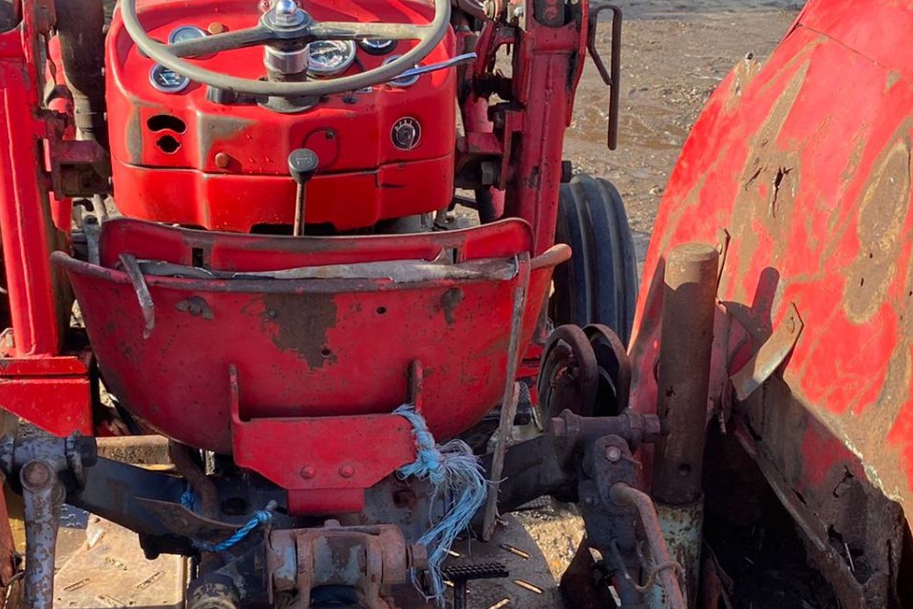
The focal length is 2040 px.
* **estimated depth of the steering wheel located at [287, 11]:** 255.5 cm.
